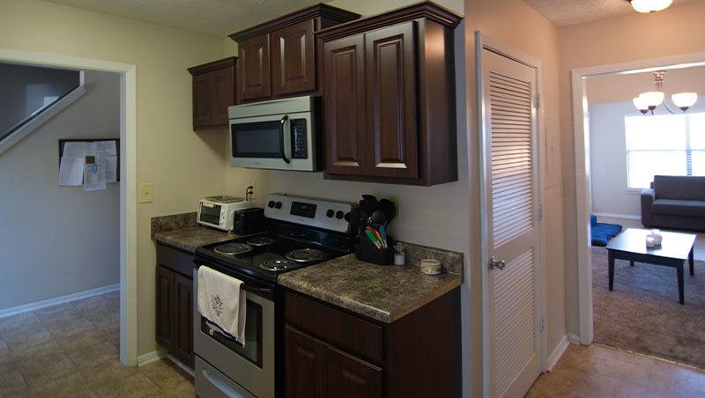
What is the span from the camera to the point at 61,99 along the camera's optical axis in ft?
12.3

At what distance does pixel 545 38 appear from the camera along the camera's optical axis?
266 cm

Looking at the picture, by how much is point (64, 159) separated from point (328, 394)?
3675 millimetres

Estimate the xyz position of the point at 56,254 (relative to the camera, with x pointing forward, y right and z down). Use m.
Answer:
(3.87, -2.87, 0.54)

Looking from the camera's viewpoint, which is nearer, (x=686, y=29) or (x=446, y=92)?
(x=446, y=92)

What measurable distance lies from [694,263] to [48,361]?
21.7 ft

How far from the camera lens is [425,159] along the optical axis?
1645 millimetres

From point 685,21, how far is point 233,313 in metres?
3.12

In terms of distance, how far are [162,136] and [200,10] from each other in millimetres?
914

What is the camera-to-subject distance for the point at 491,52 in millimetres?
1992

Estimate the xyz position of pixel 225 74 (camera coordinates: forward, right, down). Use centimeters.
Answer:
(272, -87, -85)

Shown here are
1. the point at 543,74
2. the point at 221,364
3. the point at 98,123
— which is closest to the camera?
the point at 221,364

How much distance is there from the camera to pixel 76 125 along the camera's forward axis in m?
3.91

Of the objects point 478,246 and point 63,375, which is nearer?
point 478,246

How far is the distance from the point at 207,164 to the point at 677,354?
3664 mm

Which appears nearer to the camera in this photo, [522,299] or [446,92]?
[446,92]

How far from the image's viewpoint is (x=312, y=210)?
242cm

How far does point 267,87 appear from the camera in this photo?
230 centimetres

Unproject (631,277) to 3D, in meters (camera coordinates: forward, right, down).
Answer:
(4.37, 3.06, 0.86)

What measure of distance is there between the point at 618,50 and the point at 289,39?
7.15 ft

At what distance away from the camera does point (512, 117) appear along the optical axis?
7.22 feet

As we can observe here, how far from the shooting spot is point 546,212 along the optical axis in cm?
264

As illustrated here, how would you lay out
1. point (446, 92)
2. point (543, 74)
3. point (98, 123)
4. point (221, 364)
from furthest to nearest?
point (98, 123) → point (543, 74) → point (221, 364) → point (446, 92)
